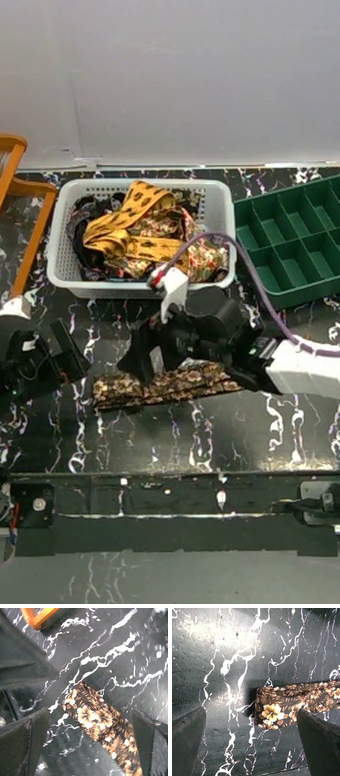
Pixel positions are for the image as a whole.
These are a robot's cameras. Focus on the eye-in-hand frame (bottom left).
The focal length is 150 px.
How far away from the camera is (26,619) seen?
34.2 cm

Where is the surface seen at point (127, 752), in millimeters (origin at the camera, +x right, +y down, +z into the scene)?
(64, 89, 215)

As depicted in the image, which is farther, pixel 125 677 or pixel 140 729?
pixel 125 677

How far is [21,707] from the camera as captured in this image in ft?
1.156

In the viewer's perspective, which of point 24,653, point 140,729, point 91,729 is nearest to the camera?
point 140,729

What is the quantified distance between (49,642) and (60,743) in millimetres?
217

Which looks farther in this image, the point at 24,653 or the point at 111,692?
the point at 111,692

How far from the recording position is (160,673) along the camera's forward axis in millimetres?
222

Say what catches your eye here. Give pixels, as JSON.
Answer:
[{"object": "tie", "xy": [105, 728]}]

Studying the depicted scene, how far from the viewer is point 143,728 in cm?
11.0

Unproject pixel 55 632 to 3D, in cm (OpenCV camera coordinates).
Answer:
(-6.4, -13.3, 34.7)

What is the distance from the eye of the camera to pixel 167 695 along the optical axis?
211mm

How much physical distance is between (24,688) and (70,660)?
5.26 inches

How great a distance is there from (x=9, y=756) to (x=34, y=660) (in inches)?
4.47

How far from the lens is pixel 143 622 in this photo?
9.87 inches

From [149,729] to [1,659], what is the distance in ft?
0.493

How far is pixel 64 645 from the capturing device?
32.5 centimetres

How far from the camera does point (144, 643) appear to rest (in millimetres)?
243
